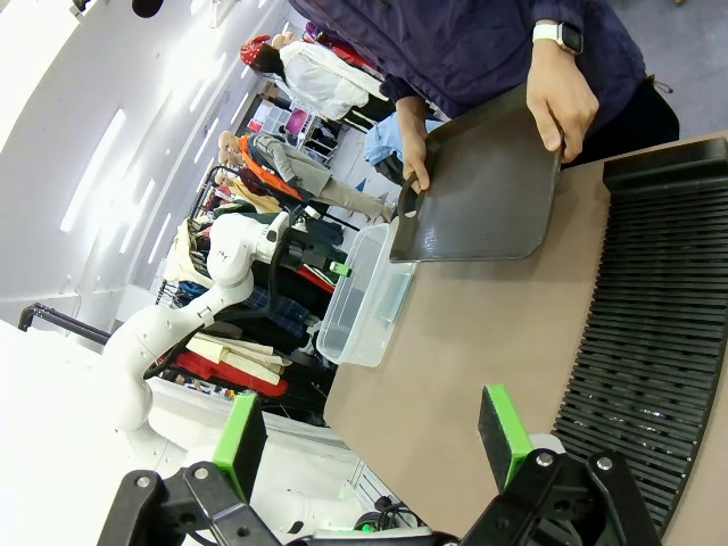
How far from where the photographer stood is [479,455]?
0.533m

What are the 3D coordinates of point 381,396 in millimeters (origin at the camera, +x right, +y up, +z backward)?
(36, -245, -853)

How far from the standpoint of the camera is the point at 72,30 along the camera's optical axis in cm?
156.7

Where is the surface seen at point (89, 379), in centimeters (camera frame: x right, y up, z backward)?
(-106.5, -38.0, -131.3)

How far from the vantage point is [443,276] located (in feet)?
2.673

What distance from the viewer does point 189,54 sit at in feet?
10.878

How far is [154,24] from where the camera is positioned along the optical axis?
248.4cm

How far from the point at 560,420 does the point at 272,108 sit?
5320mm

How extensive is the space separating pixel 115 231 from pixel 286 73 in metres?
2.406

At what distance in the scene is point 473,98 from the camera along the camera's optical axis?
623 mm

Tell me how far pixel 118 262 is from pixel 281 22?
156.99 inches

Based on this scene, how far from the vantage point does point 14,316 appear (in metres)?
2.131

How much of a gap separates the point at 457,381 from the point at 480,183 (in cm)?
31.9

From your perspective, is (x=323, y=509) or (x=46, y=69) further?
(x=46, y=69)

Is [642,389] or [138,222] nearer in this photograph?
[642,389]

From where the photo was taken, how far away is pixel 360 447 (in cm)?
84.3

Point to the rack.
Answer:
[655,341]

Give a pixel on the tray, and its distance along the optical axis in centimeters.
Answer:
(489,188), 59.3 centimeters

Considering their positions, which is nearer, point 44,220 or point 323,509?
point 323,509
